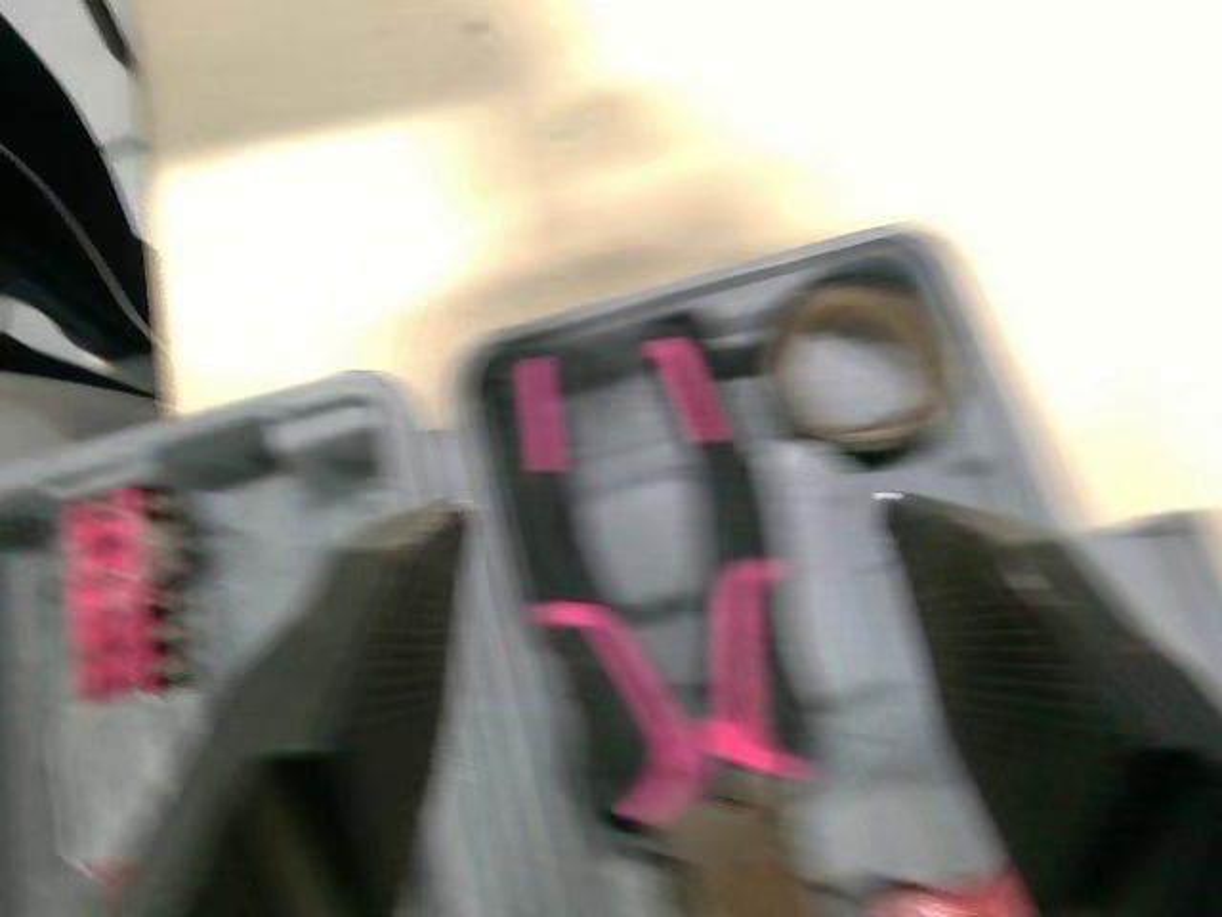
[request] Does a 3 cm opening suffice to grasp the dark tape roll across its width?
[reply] No.
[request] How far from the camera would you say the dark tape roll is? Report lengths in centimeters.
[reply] 18.0 cm.
